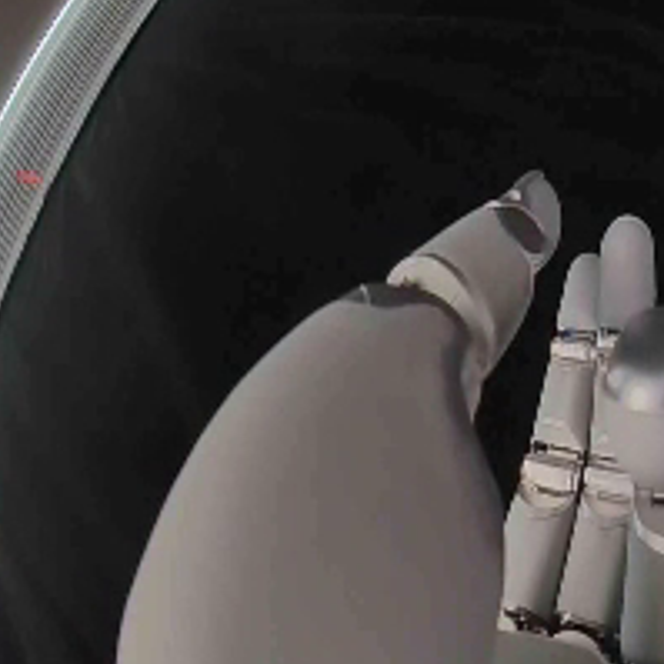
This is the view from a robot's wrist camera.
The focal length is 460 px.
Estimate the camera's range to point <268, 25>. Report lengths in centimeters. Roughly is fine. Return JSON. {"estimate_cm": 98}
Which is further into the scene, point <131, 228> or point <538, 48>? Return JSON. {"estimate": "point <131, 228>"}
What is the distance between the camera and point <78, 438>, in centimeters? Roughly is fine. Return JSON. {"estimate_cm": 85}
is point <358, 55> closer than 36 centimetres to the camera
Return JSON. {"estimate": false}
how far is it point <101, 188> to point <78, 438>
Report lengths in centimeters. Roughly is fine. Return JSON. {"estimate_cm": 49}
